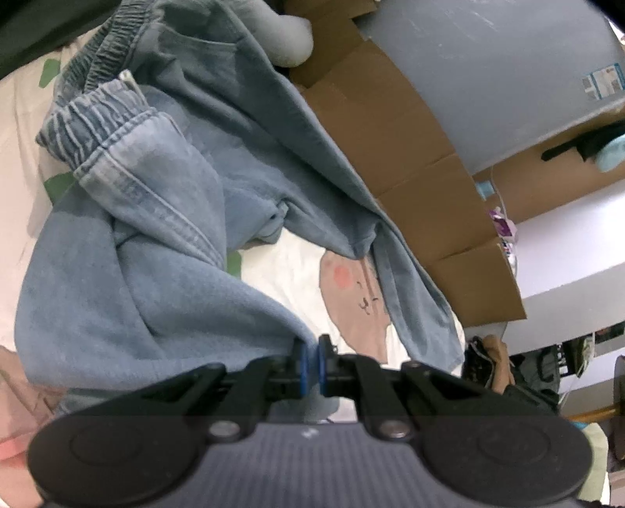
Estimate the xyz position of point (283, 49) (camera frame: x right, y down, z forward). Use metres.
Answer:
(-0.052, -0.361, 0.348)

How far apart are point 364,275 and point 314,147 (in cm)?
24.1

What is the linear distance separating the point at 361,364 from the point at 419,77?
20.44 inches

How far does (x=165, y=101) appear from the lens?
9.58 inches

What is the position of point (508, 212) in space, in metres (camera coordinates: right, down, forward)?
(0.559, -0.199, 0.704)

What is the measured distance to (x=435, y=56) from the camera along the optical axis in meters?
0.360

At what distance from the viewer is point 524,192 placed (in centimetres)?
63.8

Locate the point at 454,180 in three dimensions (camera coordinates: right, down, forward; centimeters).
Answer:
(26.0, -18.9, 48.5)

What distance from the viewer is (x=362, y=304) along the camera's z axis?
0.484 metres

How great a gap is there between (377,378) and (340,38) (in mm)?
550

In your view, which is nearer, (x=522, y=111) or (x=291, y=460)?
(x=291, y=460)

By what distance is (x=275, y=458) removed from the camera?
0.050 meters

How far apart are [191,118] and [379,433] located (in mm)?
354

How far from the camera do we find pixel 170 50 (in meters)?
0.215

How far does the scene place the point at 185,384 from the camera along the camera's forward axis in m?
0.079

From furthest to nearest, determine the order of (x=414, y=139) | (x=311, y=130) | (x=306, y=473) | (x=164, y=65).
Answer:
(x=414, y=139)
(x=311, y=130)
(x=164, y=65)
(x=306, y=473)

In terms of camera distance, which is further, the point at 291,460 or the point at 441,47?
the point at 441,47

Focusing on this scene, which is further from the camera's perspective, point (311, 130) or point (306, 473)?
point (311, 130)

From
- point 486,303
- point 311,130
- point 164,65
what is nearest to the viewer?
point 164,65

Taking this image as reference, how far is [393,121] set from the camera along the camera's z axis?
454 millimetres

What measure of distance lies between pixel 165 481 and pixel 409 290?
1.701 ft

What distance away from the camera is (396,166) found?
513 mm

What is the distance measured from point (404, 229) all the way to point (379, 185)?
4.52 inches
